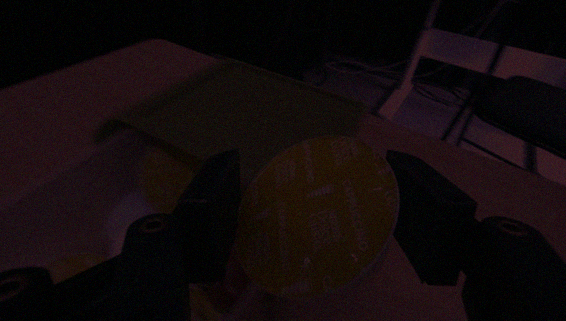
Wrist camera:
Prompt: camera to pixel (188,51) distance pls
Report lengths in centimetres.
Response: 57.6 cm

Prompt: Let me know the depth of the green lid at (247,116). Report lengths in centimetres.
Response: 20.7 cm

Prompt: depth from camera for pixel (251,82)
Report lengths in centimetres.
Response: 24.6 cm

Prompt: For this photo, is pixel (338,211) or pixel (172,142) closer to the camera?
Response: pixel (338,211)

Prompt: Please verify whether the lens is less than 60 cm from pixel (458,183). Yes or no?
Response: yes

